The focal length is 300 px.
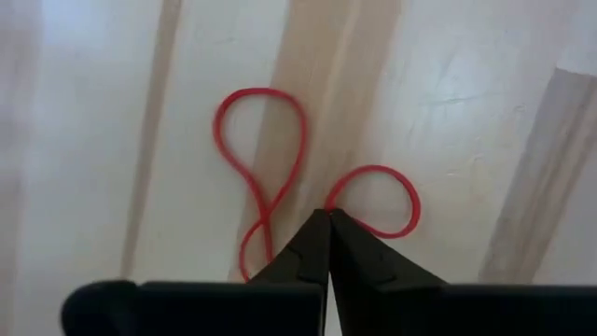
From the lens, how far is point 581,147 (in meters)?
0.100

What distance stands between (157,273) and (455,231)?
115mm

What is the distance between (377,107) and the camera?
0.104 m

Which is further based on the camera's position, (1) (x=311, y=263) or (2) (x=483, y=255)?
(2) (x=483, y=255)

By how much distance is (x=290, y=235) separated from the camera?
0.114 meters

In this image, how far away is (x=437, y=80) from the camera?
3.97 inches

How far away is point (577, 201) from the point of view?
103 millimetres

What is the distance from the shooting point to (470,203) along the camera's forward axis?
0.106 m

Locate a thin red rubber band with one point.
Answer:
[266,153]

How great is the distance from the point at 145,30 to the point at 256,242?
0.282 ft

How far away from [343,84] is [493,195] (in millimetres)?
65

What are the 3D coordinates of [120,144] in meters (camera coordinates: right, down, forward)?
(-0.067, -0.009, 0.114)

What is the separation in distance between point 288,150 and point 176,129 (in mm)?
42

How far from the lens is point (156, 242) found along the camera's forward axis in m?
0.119

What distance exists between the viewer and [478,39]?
9.8cm

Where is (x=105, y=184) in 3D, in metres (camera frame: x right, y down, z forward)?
(-0.075, 0.006, 0.117)

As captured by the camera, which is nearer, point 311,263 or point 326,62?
point 311,263

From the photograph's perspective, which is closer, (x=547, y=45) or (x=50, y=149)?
(x=547, y=45)
